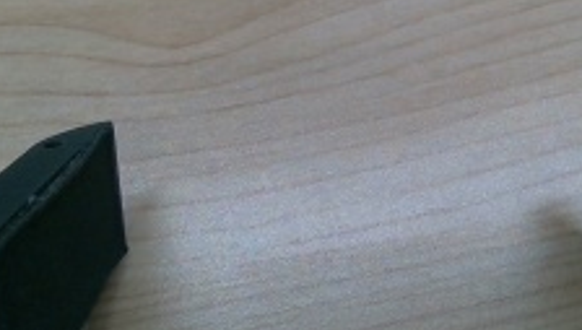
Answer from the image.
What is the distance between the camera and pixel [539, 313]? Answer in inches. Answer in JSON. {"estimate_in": 3.8}
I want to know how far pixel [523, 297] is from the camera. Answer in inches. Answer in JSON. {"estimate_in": 3.8}
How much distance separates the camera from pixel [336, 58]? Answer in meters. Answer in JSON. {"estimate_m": 0.117}
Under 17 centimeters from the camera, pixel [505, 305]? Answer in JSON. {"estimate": true}
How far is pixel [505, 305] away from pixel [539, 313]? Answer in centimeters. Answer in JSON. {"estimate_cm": 0.6}
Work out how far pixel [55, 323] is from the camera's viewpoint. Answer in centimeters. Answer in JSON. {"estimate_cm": 7.4}
